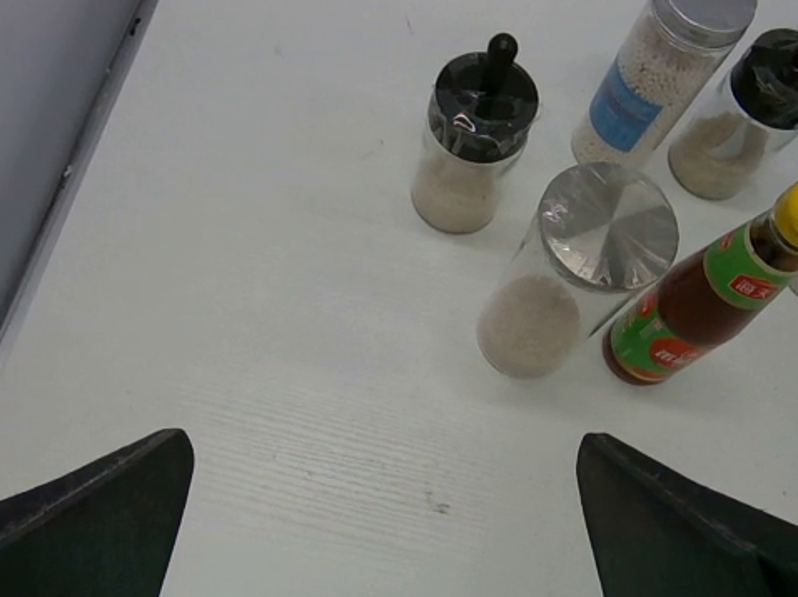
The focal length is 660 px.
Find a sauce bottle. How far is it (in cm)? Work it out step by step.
Location: (710, 295)
Edges: (706, 246), (754, 315)
Size in pixels = √((754 - 706)² + (315 - 246)²) = 84 px
Real size ≈ 4.2 cm
Depth = focal length · real size / size in pixels = 660 · 4.2 / 84 = 33.0 cm
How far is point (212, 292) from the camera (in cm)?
42.8
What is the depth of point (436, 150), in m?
0.389
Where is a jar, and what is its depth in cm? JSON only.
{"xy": [695, 17], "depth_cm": 35.6}
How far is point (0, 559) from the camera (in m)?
0.078
